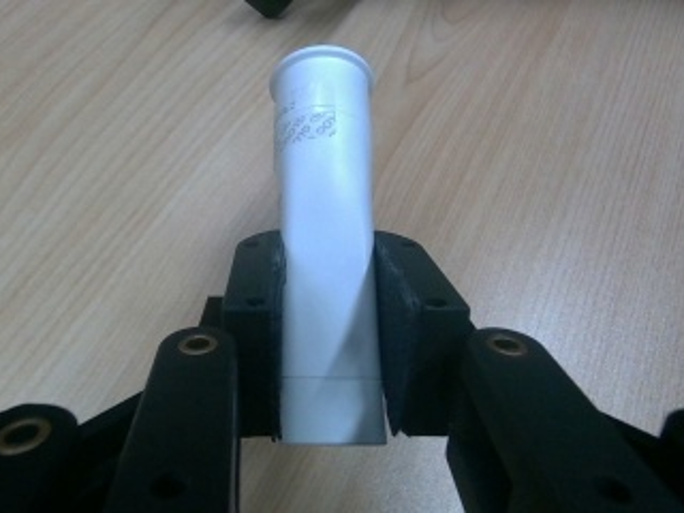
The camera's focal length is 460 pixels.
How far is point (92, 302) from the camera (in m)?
0.157
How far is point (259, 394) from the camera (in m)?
0.080
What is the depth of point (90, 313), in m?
0.155
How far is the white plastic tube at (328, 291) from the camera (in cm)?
9.8
